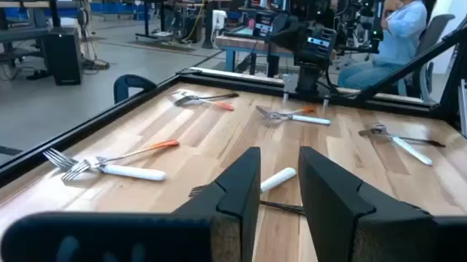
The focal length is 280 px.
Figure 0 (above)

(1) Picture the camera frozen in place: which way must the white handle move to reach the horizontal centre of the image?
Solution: right
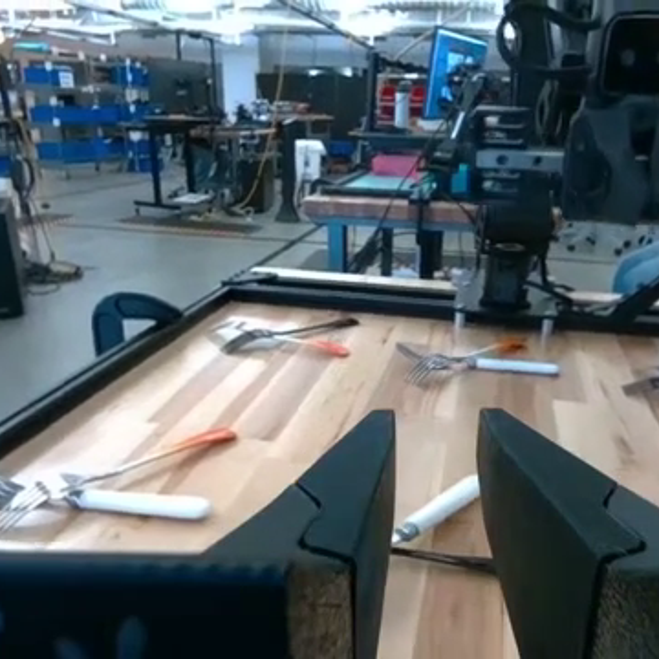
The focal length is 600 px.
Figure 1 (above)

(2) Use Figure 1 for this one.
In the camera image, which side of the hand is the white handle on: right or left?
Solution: left
